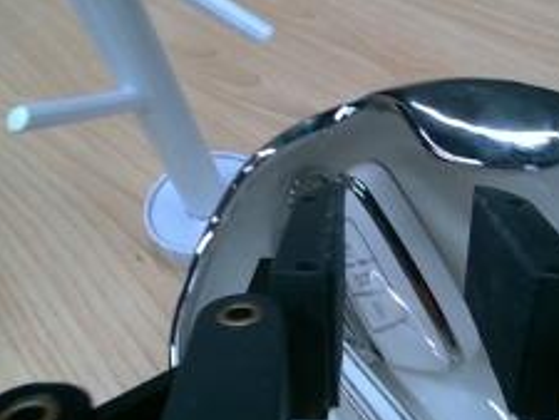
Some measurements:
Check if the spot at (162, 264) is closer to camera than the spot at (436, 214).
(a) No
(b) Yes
a
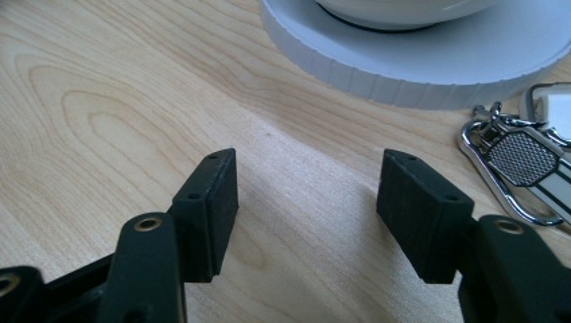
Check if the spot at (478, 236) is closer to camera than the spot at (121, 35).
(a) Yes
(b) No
a
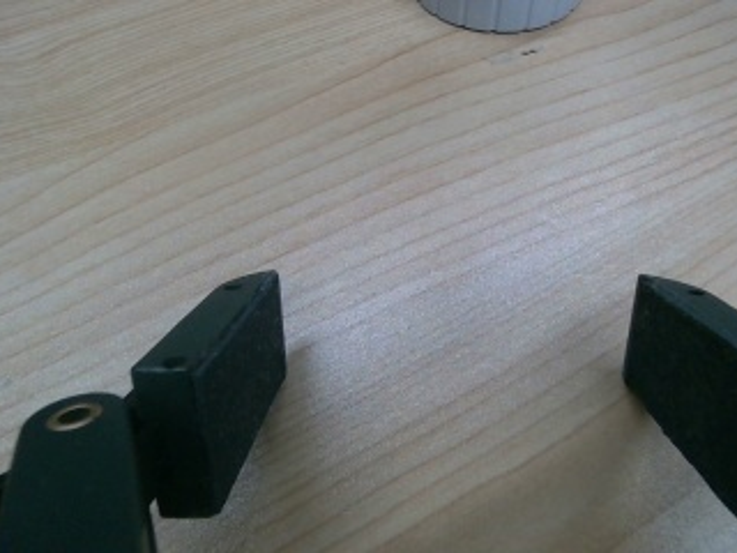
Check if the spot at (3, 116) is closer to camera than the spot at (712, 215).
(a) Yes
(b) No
b
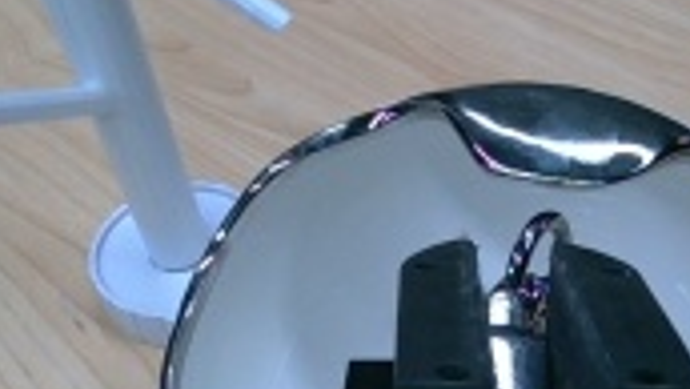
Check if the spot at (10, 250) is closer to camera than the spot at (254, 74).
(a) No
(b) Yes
b
